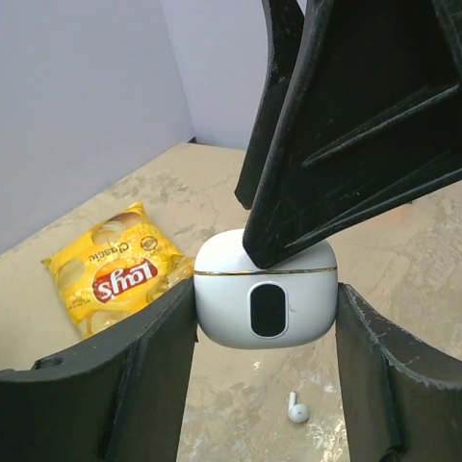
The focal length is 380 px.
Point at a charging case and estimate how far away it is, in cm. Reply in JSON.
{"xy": [267, 308], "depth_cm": 12.9}
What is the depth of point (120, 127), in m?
0.761
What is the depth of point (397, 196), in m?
0.114
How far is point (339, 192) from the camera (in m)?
0.117
